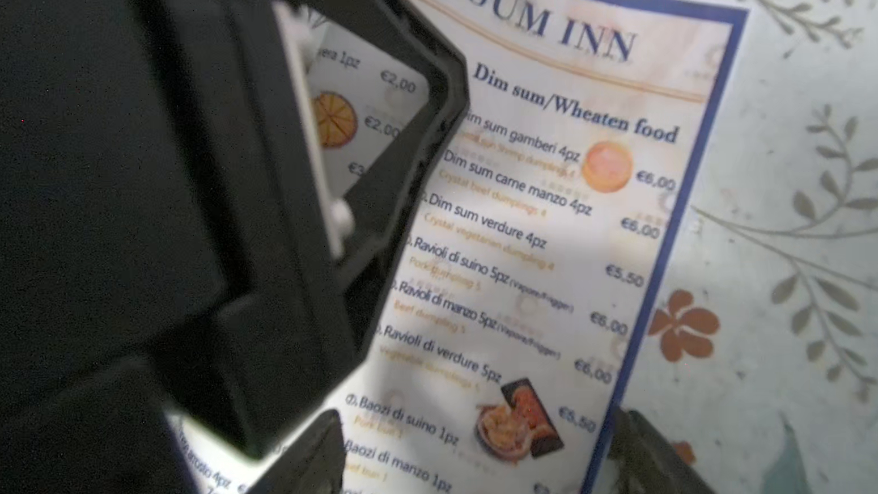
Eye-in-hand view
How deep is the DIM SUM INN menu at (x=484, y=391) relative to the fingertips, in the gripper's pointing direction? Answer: 13 mm.
